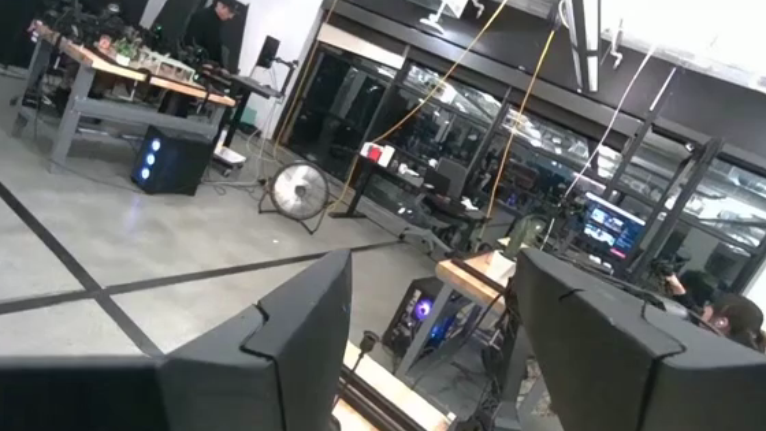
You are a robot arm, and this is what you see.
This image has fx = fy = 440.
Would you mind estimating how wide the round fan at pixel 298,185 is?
About 56.0 cm, judging by the image.

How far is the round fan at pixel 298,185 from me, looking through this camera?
I'd estimate 433.9 cm.

